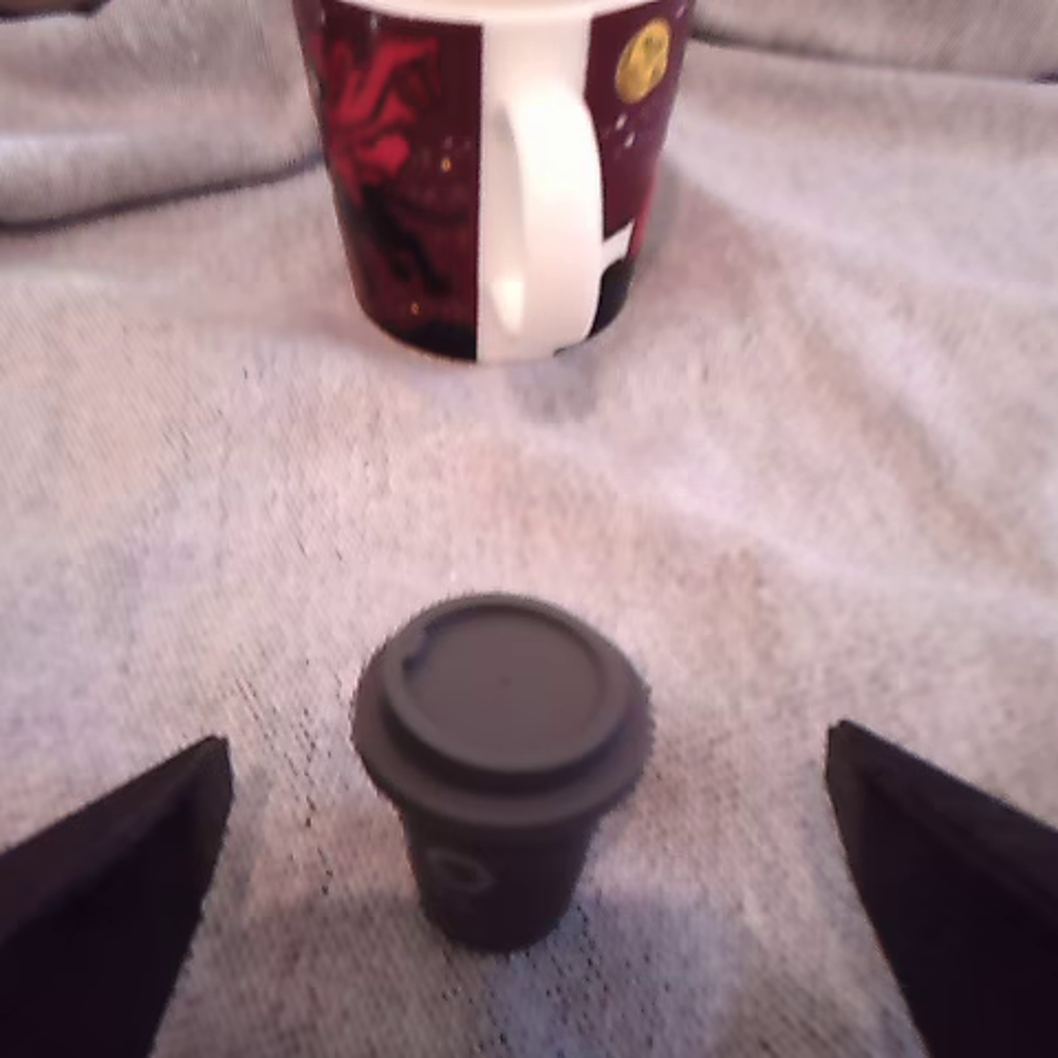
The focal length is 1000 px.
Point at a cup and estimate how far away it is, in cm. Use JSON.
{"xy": [492, 131], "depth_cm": 18.8}
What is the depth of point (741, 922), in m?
0.15
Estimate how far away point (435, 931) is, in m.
0.15
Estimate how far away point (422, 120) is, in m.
0.19
